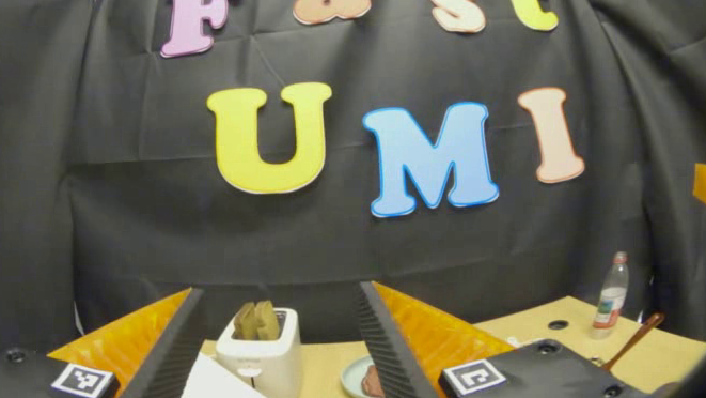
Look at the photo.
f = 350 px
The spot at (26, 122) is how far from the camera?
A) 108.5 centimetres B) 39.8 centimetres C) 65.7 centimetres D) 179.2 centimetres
C
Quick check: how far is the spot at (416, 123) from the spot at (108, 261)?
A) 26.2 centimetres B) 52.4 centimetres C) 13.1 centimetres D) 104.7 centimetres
D
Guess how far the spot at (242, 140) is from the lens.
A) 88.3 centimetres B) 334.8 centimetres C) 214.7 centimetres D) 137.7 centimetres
A
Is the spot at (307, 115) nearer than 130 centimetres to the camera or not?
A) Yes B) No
A
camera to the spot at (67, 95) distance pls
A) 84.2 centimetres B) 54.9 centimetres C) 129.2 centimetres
A
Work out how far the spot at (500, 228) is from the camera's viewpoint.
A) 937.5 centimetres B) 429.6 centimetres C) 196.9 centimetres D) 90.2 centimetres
D
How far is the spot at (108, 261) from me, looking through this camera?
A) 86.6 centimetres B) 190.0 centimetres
A
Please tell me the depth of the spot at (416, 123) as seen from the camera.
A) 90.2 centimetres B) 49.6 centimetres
A
